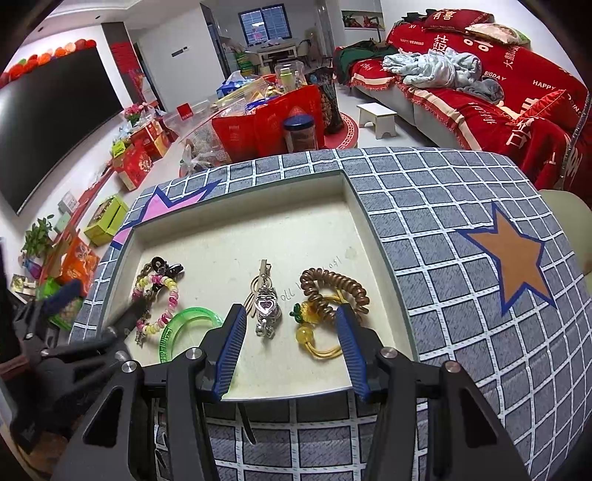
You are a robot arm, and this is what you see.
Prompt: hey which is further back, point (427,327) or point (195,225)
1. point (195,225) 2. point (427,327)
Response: 1.

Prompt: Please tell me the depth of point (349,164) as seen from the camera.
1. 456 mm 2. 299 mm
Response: 2.

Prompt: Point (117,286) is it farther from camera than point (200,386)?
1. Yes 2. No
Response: 1.

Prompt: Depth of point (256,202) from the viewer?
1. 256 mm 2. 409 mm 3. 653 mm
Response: 1.

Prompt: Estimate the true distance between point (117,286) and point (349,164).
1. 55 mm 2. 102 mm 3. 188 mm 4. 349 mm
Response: 4.

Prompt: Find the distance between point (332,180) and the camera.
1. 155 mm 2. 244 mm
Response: 2.

